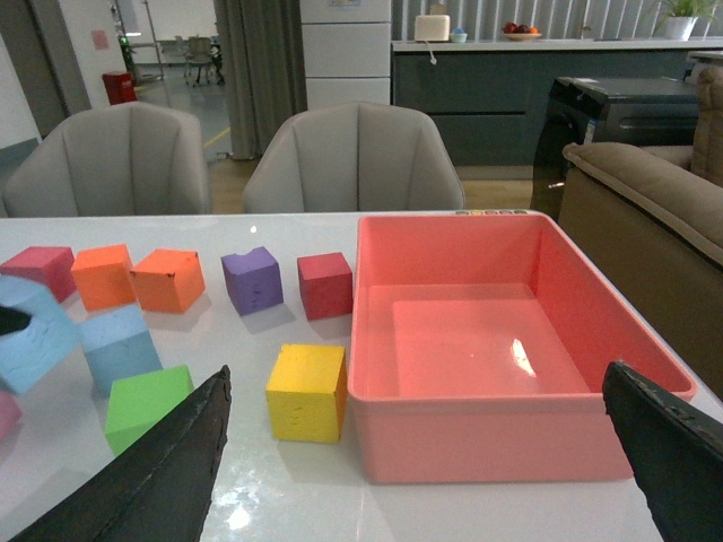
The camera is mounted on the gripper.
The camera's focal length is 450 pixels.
the pink tray seen at x=473, y=434 camera range: 325 mm
point x=288, y=503 camera range: 357 mm
point x=254, y=251 camera range: 598 mm
